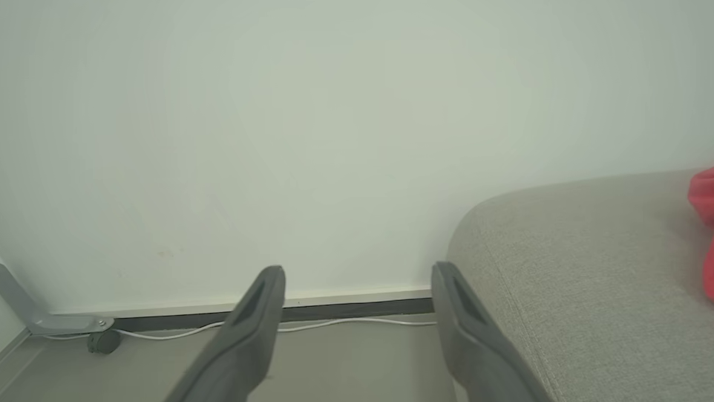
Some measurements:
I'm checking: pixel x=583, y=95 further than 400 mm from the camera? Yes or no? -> Yes.
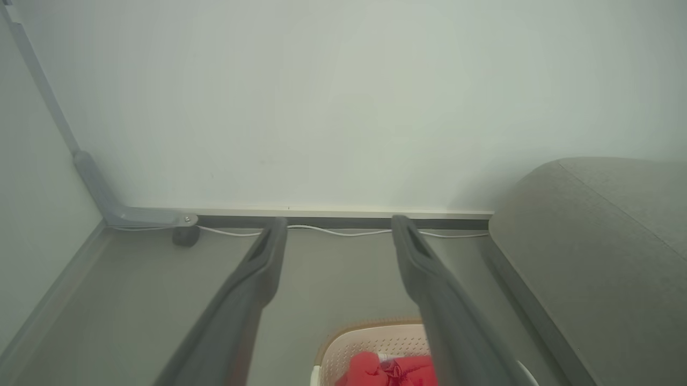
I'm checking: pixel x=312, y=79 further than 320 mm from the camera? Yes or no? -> Yes.
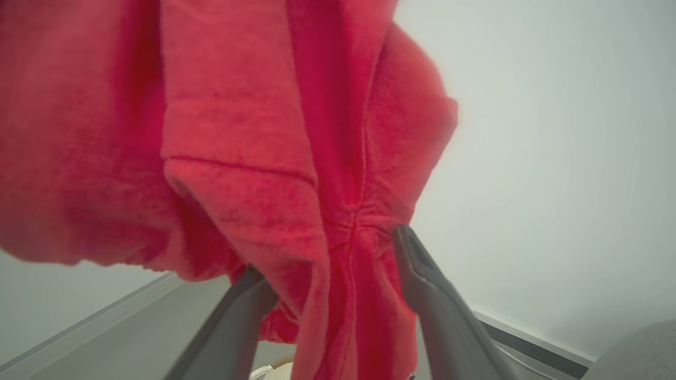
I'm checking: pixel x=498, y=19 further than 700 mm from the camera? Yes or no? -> No.
